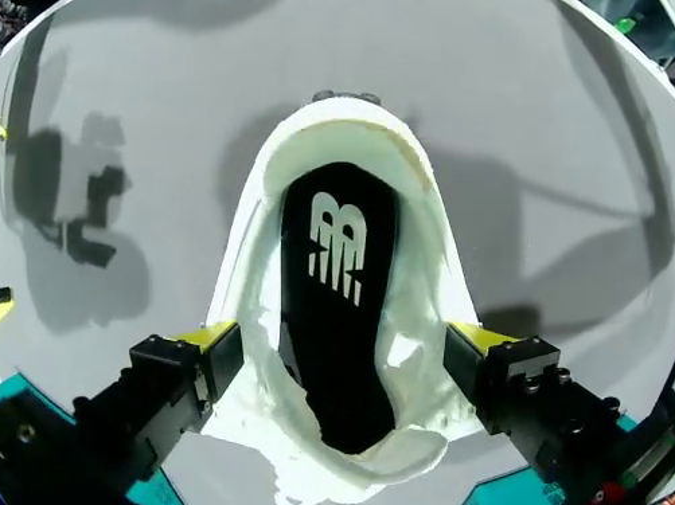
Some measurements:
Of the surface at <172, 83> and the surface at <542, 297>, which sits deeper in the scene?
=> the surface at <542, 297>
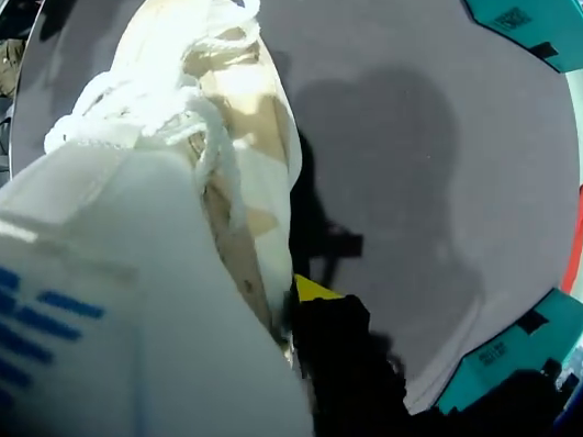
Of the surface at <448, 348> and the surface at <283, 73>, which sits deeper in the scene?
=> the surface at <448, 348>
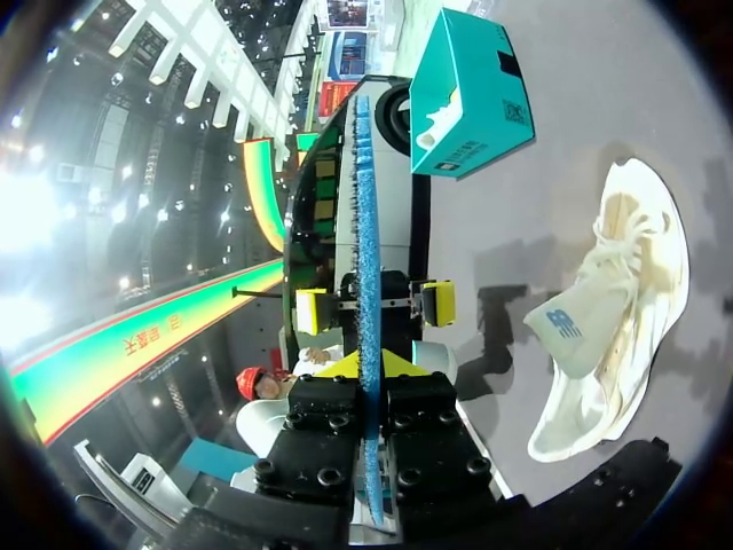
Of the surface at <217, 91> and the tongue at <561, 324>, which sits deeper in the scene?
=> the surface at <217, 91>
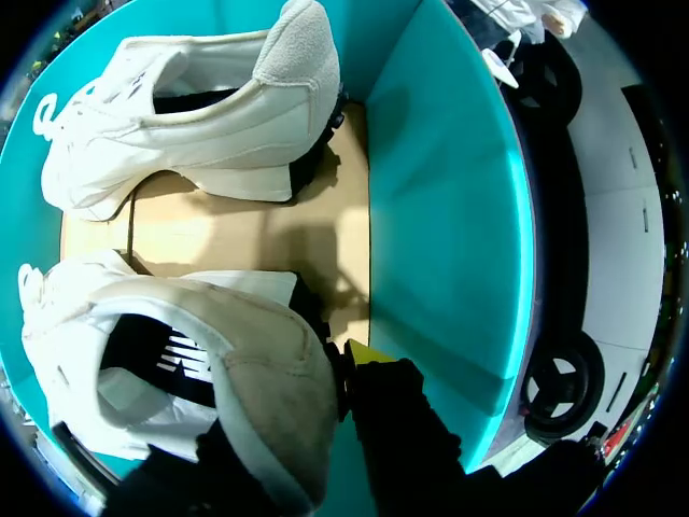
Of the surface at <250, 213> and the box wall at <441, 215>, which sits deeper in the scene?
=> the surface at <250, 213>
